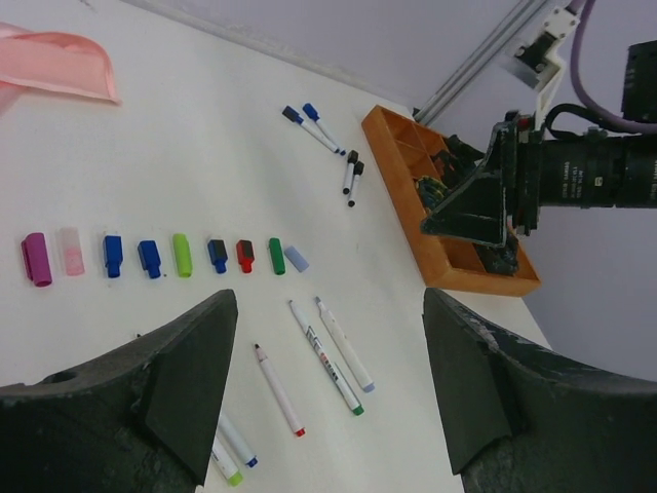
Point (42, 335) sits 0.27 metres from the camera.
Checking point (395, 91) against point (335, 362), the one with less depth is point (335, 362).
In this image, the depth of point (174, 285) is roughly 0.35 metres.
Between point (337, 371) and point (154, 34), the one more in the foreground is point (337, 371).
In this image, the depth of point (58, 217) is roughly 0.32 metres.
